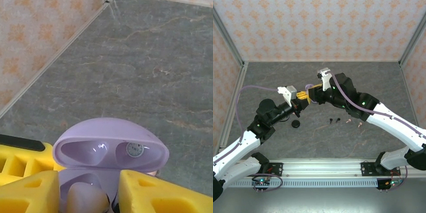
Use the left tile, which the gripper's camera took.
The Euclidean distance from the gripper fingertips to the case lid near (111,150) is 1.5 cm.
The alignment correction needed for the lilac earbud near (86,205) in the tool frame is 0.1 cm to the left and 0.8 cm down.
